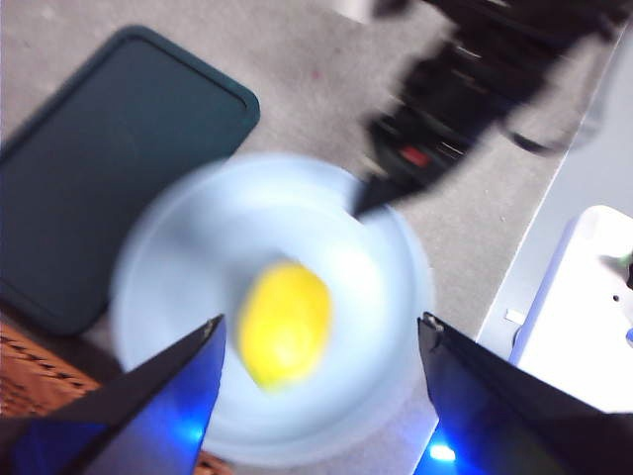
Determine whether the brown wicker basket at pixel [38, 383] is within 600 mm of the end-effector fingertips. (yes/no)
yes
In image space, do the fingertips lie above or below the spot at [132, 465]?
above
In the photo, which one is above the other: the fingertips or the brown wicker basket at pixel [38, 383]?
the fingertips
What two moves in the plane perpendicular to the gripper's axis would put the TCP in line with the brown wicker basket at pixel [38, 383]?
190 mm to the left / 124 mm down
